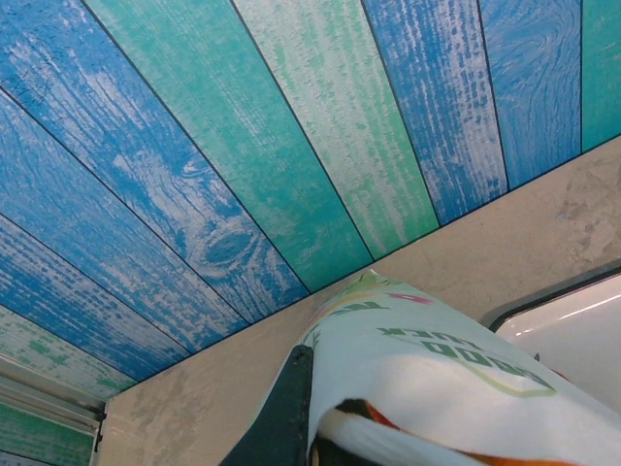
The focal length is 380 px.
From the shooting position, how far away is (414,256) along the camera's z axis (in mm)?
451

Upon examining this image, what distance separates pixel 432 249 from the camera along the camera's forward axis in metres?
0.447

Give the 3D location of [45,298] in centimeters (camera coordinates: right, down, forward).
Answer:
(-30.0, 7.3, 42.0)

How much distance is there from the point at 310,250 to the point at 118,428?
1.104ft

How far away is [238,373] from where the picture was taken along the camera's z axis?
0.454 meters

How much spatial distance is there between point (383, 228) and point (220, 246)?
7.72 inches

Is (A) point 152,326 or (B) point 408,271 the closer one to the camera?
(B) point 408,271

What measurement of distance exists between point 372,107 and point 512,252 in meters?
0.212

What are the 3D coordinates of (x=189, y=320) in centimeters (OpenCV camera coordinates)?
(-16.0, 11.4, 49.2)

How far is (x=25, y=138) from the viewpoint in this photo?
0.318 meters

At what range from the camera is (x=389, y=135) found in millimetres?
394

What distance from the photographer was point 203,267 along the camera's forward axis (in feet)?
1.464

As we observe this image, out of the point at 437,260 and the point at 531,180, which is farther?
the point at 531,180

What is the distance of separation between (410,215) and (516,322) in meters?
0.172

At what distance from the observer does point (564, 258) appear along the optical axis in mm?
370

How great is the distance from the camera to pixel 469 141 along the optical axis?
416 mm

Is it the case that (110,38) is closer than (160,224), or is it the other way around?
(110,38)
